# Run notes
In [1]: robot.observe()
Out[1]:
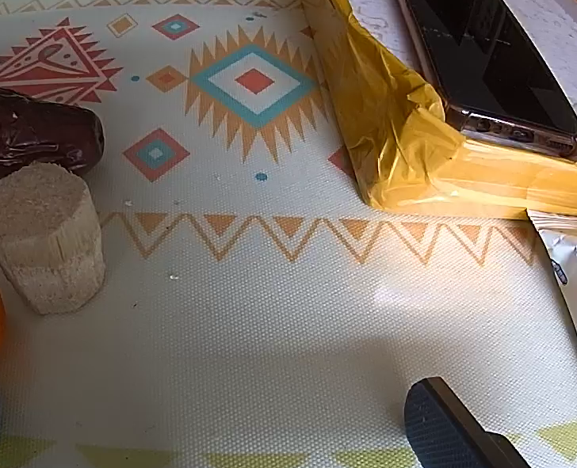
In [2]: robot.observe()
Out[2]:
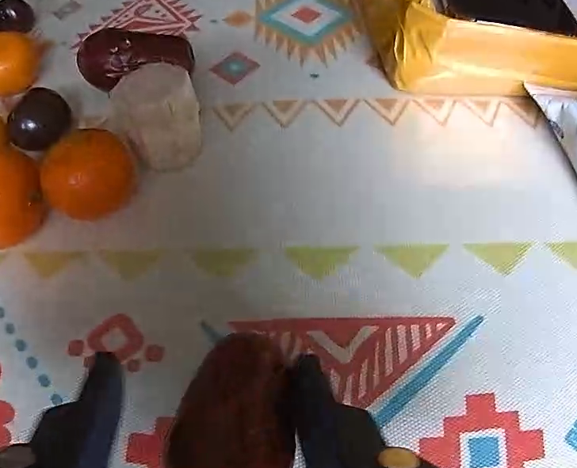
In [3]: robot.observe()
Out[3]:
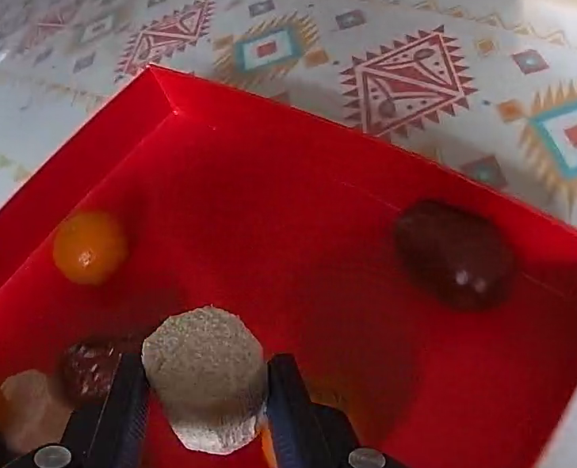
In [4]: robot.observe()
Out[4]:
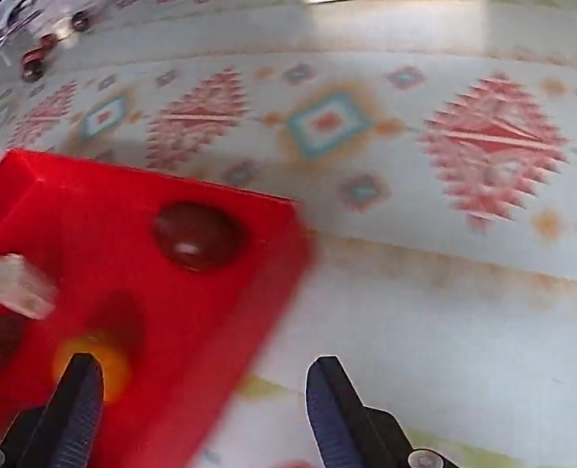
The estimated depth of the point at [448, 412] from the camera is 15.6cm.
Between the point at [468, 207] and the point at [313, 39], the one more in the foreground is the point at [468, 207].
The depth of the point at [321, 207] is 22.9cm.
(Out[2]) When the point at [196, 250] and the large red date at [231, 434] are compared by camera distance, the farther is the point at [196, 250].
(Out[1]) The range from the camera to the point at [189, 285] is 13.2cm.
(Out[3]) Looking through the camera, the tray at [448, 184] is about 15.9cm away.
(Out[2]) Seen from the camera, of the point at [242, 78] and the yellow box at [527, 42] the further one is the point at [242, 78].
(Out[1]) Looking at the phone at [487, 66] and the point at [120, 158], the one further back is the phone at [487, 66].
